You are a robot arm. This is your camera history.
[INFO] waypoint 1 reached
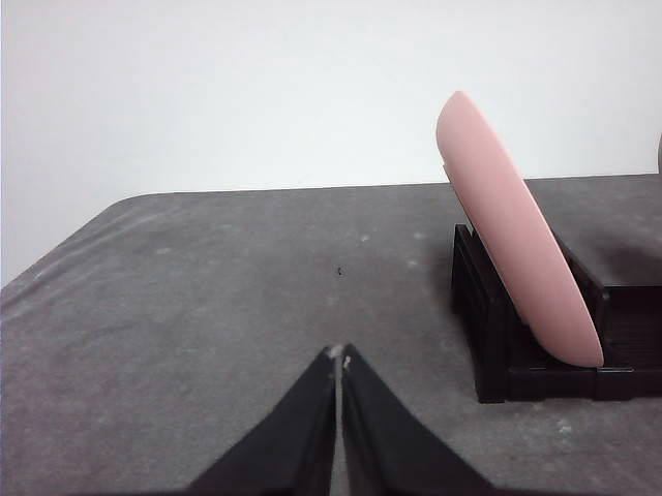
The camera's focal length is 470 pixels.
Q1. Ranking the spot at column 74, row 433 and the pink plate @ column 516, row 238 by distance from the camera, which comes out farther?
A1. The spot at column 74, row 433.

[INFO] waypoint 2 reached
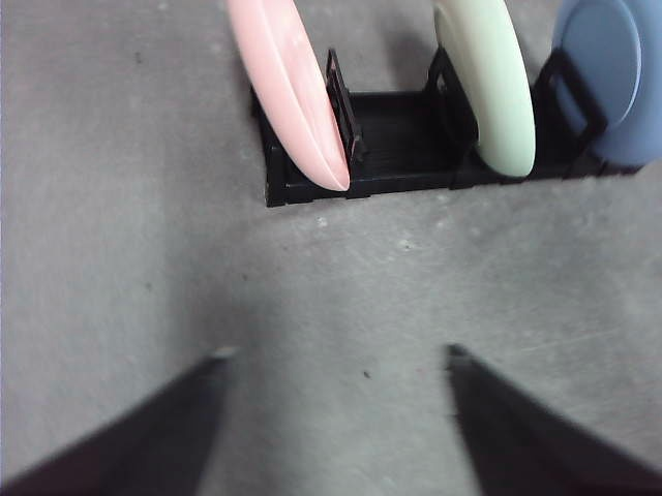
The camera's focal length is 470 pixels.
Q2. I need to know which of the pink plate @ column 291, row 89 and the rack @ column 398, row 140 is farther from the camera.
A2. The rack.

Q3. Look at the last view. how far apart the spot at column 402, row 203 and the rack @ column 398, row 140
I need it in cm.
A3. 6.9 cm.

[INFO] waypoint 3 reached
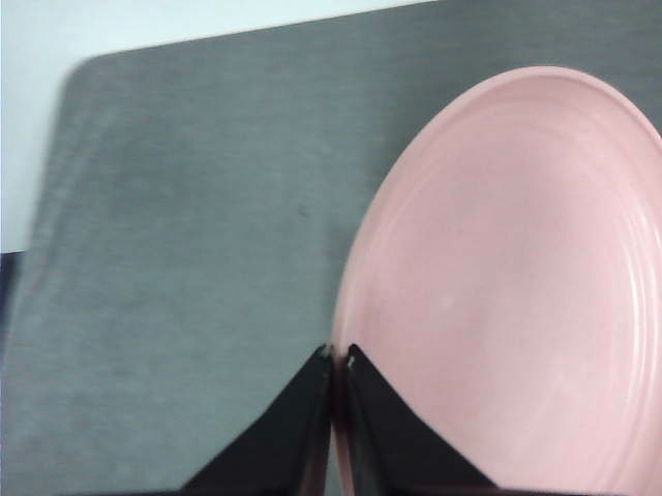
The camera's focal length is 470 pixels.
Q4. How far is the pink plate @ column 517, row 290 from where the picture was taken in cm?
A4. 16.0 cm.

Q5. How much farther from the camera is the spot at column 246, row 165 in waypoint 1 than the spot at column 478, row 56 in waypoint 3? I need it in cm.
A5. 16.1 cm.

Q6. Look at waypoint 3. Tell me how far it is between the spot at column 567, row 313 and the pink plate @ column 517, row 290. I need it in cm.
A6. 2.8 cm.

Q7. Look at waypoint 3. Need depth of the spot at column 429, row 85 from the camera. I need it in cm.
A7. 57.4 cm.

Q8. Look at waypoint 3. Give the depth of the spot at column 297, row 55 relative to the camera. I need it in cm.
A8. 62.2 cm.

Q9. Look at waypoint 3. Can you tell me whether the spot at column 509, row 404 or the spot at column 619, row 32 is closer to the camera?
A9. The spot at column 509, row 404.

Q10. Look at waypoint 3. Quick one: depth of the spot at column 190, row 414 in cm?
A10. 48.1 cm.

